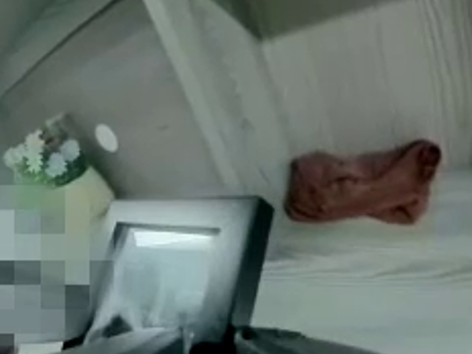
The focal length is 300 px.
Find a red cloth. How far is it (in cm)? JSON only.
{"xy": [365, 182], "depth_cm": 25.6}
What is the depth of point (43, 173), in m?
0.445
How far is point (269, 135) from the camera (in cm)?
28.5
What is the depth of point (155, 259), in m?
0.142
